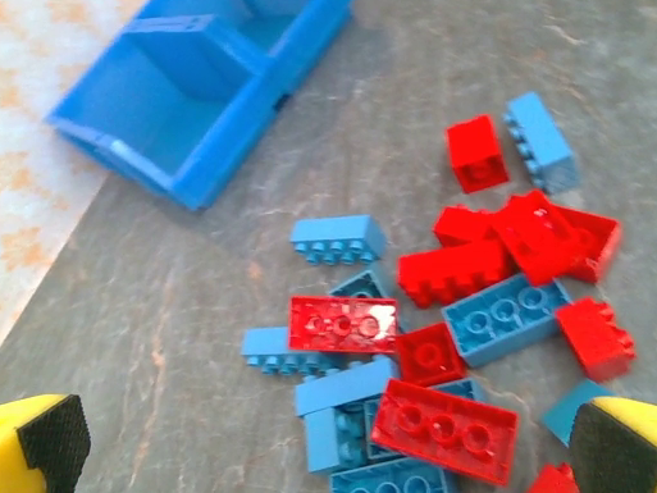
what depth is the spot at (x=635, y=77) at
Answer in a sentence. That's 0.337 m.
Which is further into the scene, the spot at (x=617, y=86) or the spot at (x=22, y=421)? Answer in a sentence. The spot at (x=617, y=86) is further.
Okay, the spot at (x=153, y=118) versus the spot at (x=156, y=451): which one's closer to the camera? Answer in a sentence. That's the spot at (x=156, y=451).
